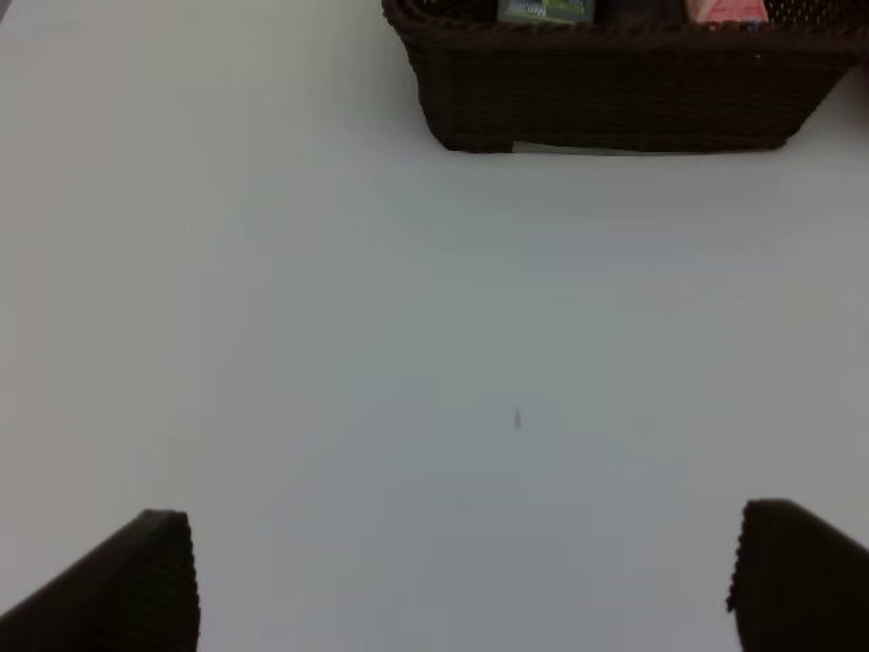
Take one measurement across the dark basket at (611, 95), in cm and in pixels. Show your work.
Actual size ≈ 24.7 cm
Opposite edges: (416, 76), (842, 76)
Size in pixels = 842 − 416 = 426 px
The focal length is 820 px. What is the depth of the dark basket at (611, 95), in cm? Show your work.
Depth = focal length × actual size ÷ size in pixels = 820 × 24.7 ÷ 426 = 47.5 cm
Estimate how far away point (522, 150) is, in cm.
53.3
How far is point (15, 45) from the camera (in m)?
0.559
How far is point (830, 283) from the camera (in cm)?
48.3
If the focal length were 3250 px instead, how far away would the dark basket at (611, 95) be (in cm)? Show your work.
Depth = focal length × actual size ÷ size in pixels = 3250 × 24.7 ÷ 426 = 188.4 cm
